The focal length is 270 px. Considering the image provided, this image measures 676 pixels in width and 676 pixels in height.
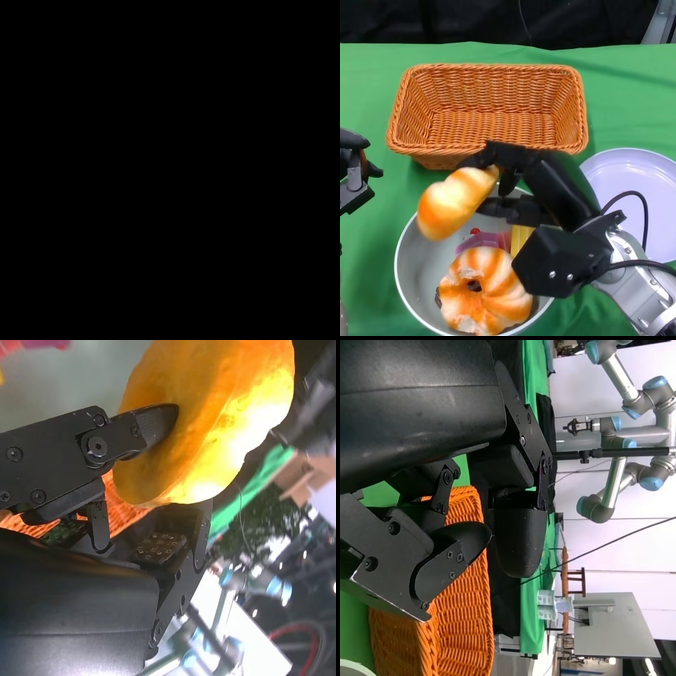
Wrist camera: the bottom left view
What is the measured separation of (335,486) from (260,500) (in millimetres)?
2121

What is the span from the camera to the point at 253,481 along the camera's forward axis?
1092mm

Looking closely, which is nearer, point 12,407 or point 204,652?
point 12,407

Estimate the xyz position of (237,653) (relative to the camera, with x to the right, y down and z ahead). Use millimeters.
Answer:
(399, 845, 1572)

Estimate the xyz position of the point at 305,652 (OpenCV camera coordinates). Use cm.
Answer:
(219.6, 229.8, 432.5)

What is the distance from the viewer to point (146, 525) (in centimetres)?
90.2

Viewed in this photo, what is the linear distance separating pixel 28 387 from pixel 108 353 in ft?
0.284

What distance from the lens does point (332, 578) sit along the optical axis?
5.056 metres

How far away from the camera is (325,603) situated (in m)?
5.049

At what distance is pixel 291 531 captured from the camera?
4.484 m

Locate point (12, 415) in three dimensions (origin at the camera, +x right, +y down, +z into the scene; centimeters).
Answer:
(-14.2, -8.5, 24.3)

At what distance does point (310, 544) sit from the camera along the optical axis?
5.003 metres

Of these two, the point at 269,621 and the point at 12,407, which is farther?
the point at 269,621

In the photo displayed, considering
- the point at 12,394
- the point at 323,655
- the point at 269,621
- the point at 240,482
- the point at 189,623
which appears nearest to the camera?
the point at 12,394

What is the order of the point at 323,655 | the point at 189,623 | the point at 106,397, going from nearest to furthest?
the point at 106,397 → the point at 189,623 → the point at 323,655

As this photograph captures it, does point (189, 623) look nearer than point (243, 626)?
Yes

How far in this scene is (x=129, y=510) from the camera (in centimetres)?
44.6

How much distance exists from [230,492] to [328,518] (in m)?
1.978

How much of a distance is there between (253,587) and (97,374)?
4.017ft

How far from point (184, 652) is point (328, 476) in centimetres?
165.7

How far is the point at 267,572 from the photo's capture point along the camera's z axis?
1183 millimetres

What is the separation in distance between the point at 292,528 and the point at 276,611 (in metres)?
1.684

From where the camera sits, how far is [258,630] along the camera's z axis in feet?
6.249
